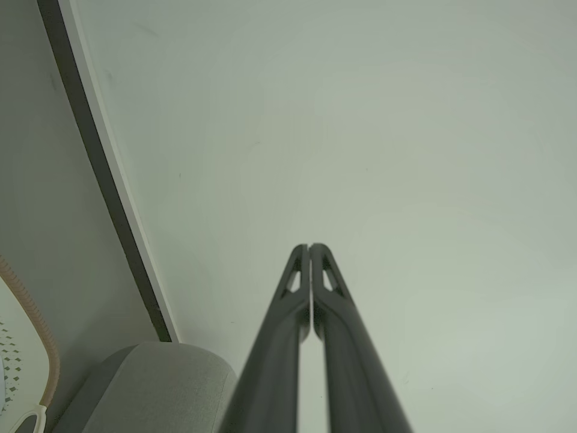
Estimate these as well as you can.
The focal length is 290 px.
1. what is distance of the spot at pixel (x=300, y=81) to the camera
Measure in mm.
roughly 565 millimetres
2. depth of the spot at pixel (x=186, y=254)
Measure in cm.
roughly 79 centimetres
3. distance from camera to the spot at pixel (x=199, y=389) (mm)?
roughly 581 millimetres
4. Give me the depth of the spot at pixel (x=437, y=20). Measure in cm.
roughly 50 centimetres
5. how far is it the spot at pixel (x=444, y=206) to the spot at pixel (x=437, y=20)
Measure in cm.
roughly 37 centimetres
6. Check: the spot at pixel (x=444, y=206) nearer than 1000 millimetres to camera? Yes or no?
yes
